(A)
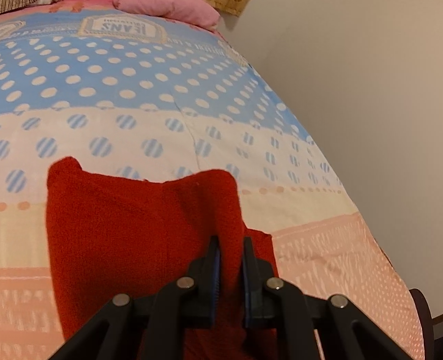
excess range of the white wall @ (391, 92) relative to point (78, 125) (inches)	23.3
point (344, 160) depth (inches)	46.1
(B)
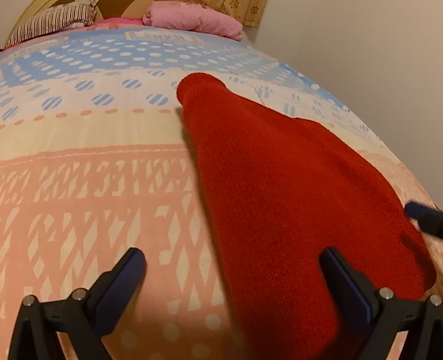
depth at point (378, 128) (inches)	41.1
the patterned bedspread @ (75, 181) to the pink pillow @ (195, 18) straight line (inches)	44.4
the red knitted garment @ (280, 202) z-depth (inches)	4.6
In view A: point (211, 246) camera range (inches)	3.9
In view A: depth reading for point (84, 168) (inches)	8.0
